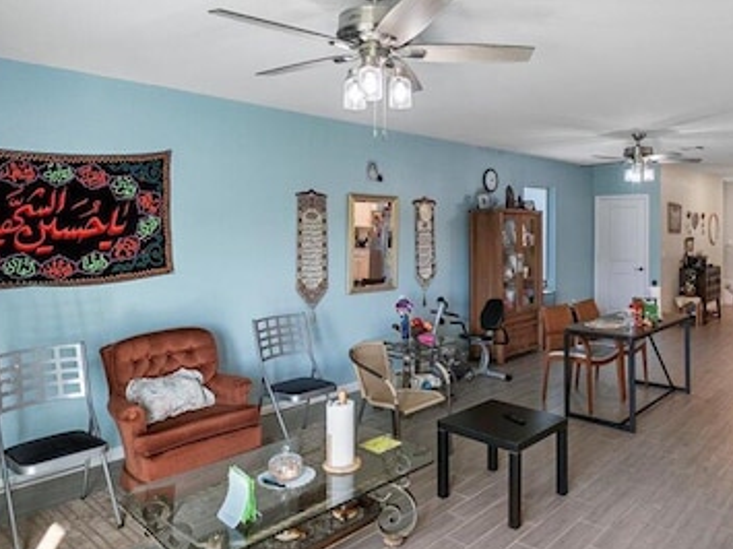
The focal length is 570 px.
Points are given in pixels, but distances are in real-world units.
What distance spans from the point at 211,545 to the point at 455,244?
4491 mm

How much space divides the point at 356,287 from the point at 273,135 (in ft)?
5.15

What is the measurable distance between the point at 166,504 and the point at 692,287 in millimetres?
8144

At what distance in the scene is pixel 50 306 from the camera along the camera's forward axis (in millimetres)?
3757

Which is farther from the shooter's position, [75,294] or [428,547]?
[75,294]

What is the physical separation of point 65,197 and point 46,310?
0.70 m

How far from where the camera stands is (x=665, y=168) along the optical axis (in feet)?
25.5

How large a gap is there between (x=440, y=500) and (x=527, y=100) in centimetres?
279

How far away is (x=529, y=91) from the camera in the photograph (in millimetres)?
3837

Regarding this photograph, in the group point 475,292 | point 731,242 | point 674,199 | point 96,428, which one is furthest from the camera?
point 731,242

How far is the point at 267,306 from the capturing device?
4757mm

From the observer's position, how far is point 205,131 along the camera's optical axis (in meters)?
4.28

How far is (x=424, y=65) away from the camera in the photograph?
3.33 metres

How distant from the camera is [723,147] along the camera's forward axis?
6.09 m

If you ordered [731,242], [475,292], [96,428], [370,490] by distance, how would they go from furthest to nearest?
1. [731,242]
2. [475,292]
3. [96,428]
4. [370,490]

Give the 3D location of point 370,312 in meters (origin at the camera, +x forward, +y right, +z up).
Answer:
(5.50, 0.07, -0.34)

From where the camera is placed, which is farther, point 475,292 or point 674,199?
point 674,199

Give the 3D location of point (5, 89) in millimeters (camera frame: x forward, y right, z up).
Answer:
(3484, -2061, 1083)

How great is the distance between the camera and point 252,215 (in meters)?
4.60

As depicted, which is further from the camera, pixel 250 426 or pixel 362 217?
pixel 362 217

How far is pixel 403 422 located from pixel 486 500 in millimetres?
1325

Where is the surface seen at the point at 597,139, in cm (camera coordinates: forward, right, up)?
(575, 247, 144)

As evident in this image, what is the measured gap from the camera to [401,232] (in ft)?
18.6
